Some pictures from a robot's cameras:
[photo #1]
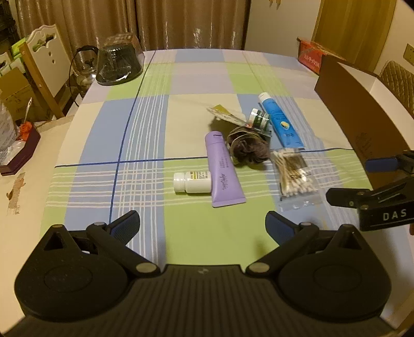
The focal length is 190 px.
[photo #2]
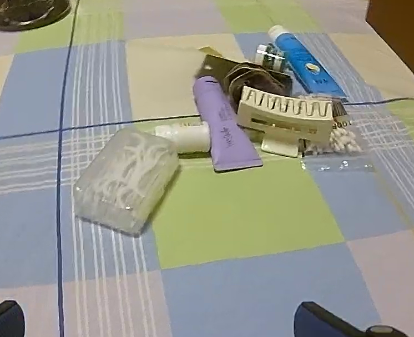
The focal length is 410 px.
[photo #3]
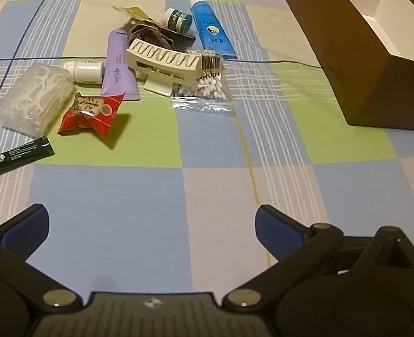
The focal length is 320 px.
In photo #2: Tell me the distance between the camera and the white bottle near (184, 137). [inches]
Looks like 13.7 in.
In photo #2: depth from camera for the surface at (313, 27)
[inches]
About 22.4 in.
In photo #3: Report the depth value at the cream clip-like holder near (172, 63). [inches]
It's 12.7 in away.
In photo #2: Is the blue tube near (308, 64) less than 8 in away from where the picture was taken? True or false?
False
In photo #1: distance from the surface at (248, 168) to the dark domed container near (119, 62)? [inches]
approx 14.4 in
